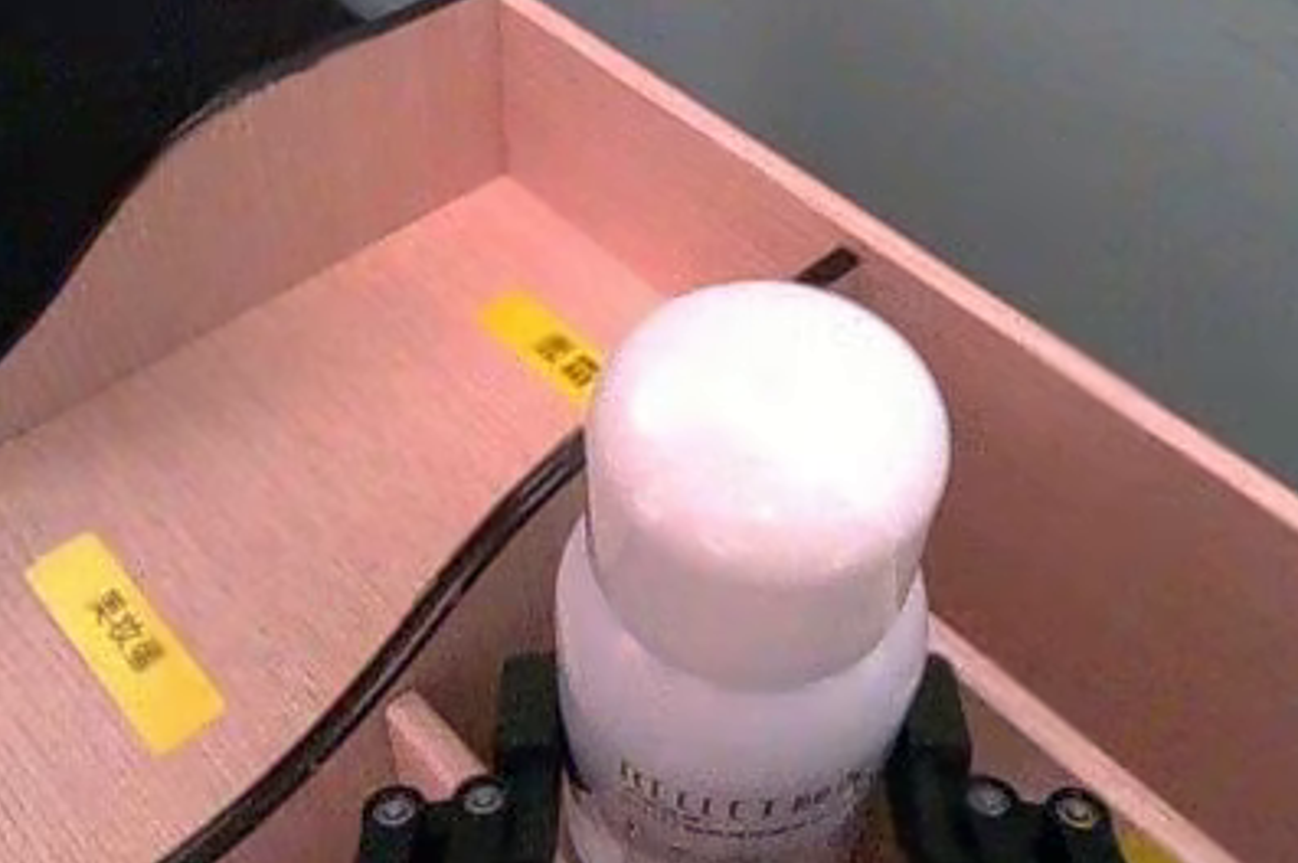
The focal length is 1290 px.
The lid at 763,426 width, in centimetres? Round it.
3 centimetres.

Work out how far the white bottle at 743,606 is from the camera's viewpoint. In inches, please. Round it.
5 inches.

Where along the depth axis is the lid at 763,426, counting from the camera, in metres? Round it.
0.12 metres.

